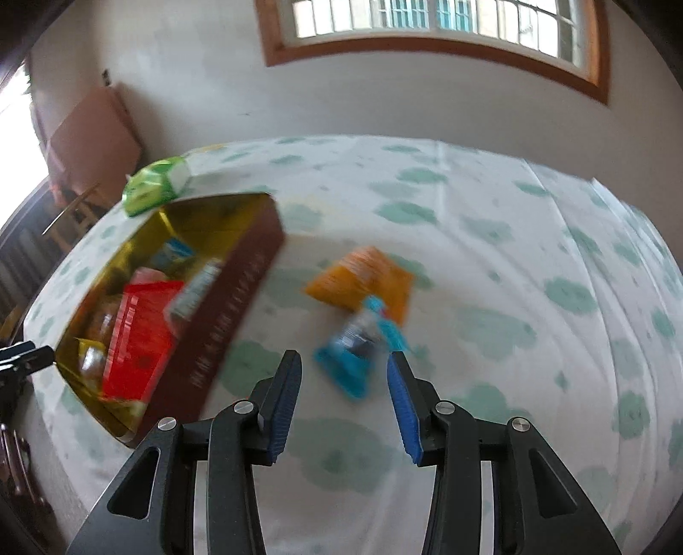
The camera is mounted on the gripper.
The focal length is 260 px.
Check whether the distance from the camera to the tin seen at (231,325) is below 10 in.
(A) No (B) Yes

(B) Yes

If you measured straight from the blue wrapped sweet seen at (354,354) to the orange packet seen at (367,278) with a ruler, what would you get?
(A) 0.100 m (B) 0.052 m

(B) 0.052 m

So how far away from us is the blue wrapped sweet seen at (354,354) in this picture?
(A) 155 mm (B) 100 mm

(A) 155 mm

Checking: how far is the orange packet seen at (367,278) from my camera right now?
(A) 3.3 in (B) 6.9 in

(B) 6.9 in

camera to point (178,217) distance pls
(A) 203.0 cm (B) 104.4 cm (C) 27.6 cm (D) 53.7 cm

(C) 27.6 cm

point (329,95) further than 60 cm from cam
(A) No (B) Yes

(B) Yes

